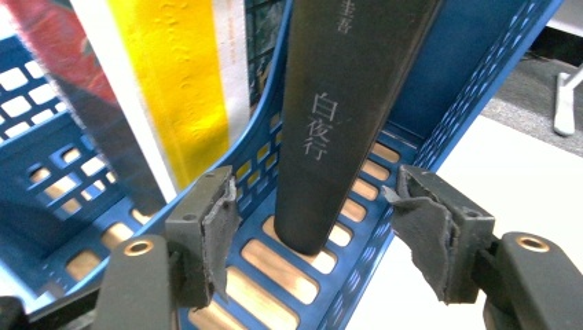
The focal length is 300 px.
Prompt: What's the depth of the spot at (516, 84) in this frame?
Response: 150.3 cm

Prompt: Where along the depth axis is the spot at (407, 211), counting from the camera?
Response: 8.9 cm

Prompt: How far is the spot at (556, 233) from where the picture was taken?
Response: 24.0 cm

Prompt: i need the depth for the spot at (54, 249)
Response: 19.1 cm

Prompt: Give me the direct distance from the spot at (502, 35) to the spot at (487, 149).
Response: 15.4 cm

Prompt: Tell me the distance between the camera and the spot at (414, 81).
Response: 24.5 cm

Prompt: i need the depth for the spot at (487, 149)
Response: 29.1 cm

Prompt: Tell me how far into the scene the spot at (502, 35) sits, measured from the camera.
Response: 16.8 cm

